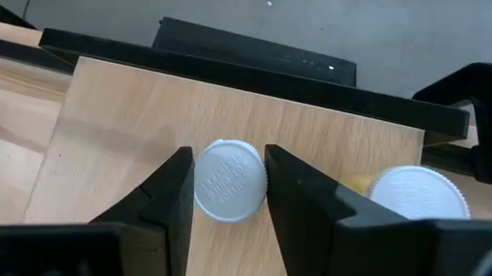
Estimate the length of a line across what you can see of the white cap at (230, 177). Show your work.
Real size ≈ 2.5 cm
Edges: (230, 140), (230, 222)
Size in pixels = 222 - 140 = 82 px
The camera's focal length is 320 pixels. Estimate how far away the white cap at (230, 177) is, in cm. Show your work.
Distance = focal length * real size / size in pixels = 320 * 2.5 / 82 = 9.8 cm
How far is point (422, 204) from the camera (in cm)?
9.1
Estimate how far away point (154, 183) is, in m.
0.075
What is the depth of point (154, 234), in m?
0.050
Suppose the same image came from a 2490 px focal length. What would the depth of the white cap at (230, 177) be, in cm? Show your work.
Distance = focal length * real size / size in pixels = 2490 * 2.5 / 82 = 75.9 cm
